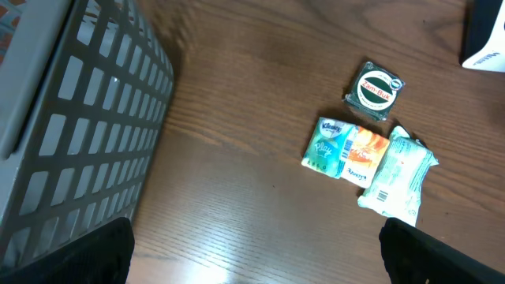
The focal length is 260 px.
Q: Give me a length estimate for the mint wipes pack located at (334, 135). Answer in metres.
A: 0.074 m
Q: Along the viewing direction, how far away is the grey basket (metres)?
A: 0.169 m
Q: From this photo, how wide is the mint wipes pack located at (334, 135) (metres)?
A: 0.053 m
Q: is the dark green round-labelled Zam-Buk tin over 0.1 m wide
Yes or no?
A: No
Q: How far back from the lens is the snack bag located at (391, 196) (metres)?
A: 0.348 m
